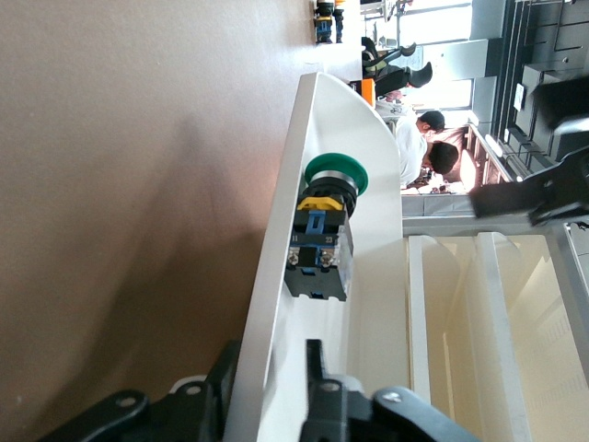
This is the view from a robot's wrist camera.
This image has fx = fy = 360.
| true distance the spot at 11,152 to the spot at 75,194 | 3.0 cm |
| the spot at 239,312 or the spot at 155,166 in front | the spot at 155,166 |
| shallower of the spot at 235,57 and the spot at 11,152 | the spot at 11,152 |
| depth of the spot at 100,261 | 16.6 cm |
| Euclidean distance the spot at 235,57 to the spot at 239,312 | 22.2 cm |
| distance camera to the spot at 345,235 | 18.8 cm |
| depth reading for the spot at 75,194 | 15.4 cm |
